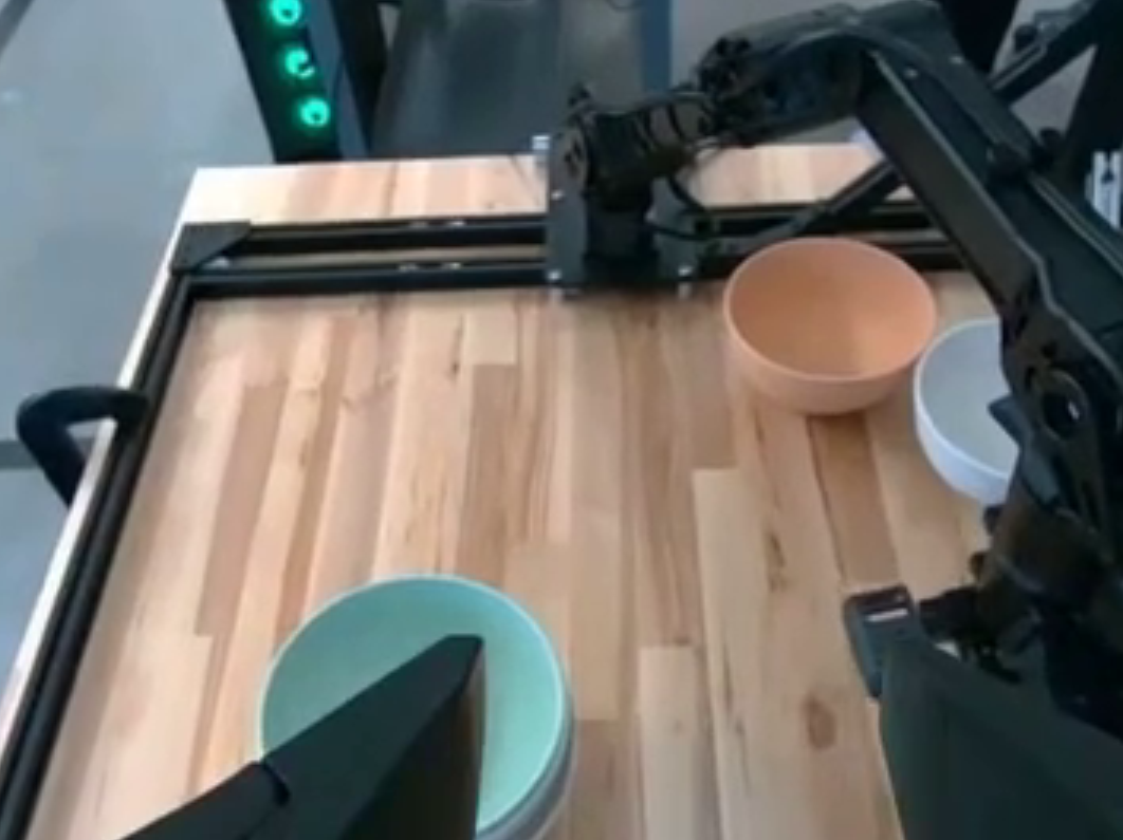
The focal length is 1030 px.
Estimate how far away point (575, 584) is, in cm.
68.6
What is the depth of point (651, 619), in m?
0.67
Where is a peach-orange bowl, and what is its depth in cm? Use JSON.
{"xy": [832, 315], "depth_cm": 79.2}
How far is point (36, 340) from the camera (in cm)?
210.5
